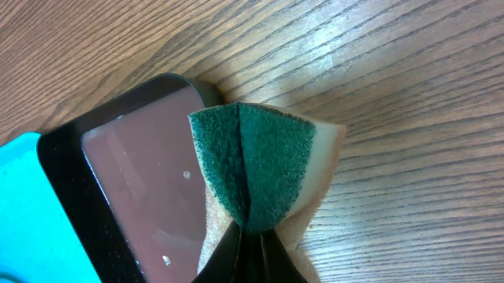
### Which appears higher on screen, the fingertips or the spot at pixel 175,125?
the spot at pixel 175,125

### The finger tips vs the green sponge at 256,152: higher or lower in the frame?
lower

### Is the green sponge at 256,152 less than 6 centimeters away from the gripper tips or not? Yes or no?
yes

